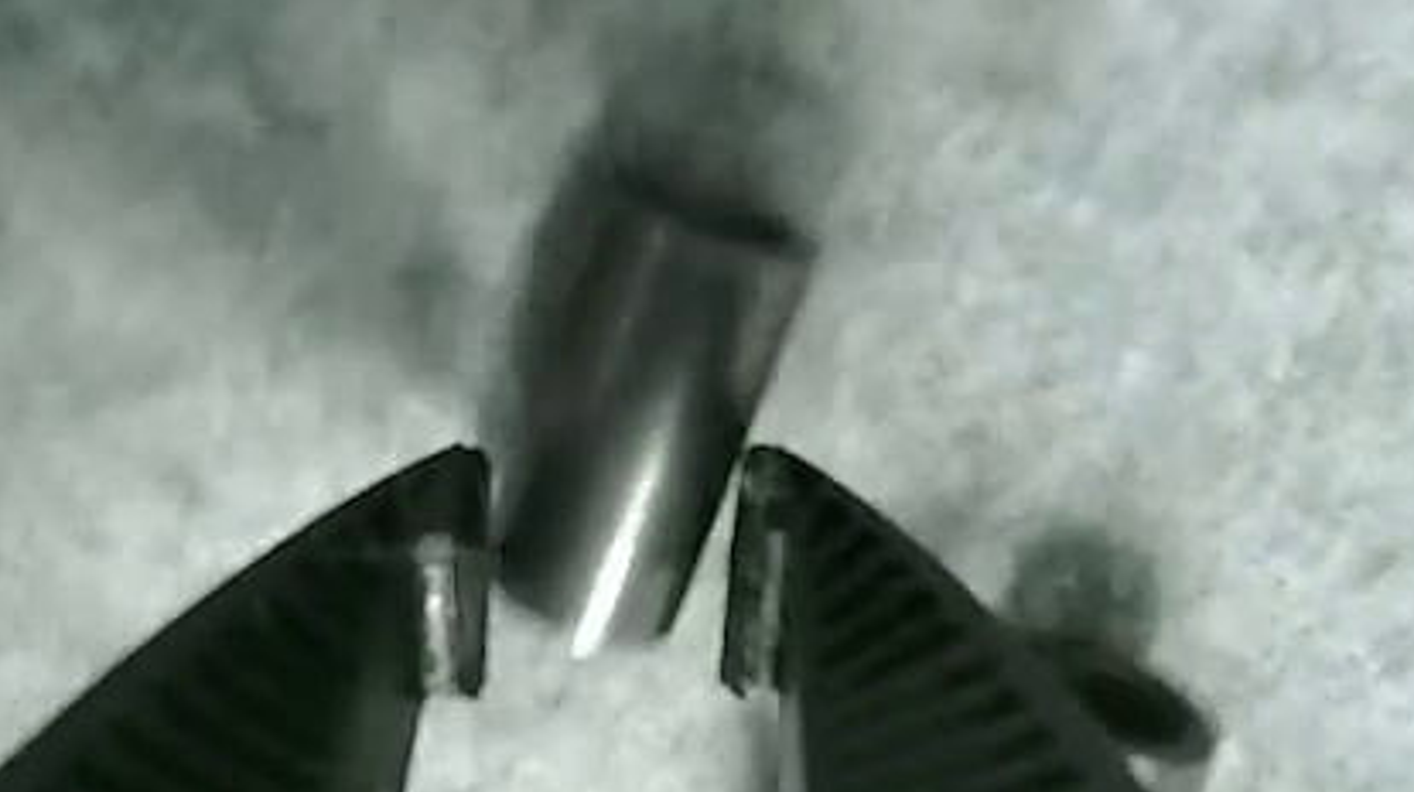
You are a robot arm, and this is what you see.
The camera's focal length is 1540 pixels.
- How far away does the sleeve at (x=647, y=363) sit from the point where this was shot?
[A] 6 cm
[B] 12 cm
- B
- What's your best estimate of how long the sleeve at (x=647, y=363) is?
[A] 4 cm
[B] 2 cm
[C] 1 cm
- A
